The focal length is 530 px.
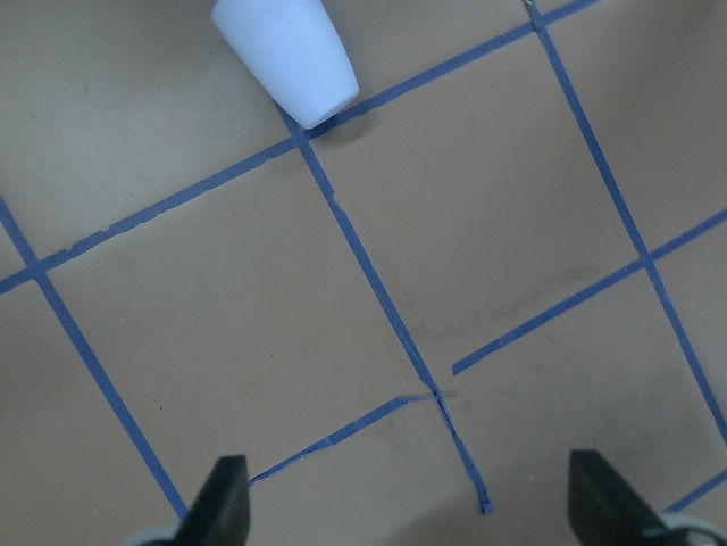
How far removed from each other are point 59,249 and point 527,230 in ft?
1.31

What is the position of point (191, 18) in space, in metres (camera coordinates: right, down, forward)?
(-0.142, -0.209, 0.431)

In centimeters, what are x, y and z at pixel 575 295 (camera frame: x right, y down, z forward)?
(19.6, 1.9, 49.2)

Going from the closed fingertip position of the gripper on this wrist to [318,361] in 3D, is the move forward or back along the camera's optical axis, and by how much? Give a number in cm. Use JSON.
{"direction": "forward", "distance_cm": 29.9}

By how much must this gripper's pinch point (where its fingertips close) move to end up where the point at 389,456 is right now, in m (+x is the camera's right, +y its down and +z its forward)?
(0.009, 0.105, 0.313)

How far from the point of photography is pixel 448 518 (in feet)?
1.59

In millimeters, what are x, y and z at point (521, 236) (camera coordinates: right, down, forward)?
(143, -35, 481)

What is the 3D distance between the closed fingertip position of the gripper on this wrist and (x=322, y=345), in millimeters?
303

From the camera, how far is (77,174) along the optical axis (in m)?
0.42

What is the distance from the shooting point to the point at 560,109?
480 mm

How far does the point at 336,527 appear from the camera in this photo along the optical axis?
18.48 inches

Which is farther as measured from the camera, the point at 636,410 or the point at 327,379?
the point at 636,410

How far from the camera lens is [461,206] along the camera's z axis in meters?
0.47

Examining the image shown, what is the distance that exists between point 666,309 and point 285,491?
39.4cm

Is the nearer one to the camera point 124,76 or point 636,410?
point 124,76

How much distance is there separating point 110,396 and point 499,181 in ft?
1.25

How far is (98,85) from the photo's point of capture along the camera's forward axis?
1.387ft

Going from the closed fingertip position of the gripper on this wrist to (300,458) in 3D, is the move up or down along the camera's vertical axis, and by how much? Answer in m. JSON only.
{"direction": "down", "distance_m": 0.103}

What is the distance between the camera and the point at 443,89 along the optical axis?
1.522 ft

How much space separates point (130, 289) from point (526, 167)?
36.0 cm

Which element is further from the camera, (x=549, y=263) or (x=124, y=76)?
(x=549, y=263)

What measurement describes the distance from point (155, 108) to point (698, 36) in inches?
19.65

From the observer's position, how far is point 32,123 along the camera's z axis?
417 millimetres

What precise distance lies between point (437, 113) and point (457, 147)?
0.112 ft

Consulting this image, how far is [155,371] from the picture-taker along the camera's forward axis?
44.0cm
